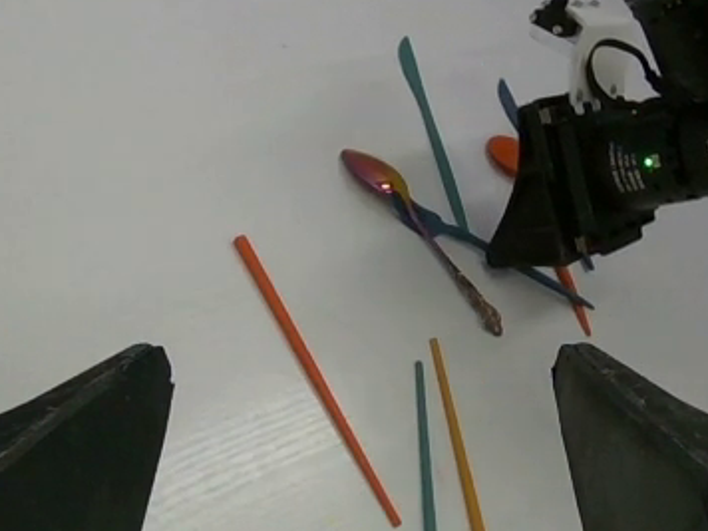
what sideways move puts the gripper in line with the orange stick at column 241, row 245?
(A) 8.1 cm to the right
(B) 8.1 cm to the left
(B) 8.1 cm to the left
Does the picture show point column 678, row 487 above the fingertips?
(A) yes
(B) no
(B) no
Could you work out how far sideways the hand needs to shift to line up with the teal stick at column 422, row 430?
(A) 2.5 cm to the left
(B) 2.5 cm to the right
(B) 2.5 cm to the right
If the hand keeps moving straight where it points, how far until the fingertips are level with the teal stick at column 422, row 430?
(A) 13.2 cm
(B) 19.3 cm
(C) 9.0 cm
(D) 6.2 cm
(A) 13.2 cm
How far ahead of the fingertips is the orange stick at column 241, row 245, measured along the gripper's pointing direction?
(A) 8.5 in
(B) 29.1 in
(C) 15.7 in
(A) 8.5 in
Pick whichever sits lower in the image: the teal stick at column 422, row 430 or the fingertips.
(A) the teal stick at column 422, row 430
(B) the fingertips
(A) the teal stick at column 422, row 430
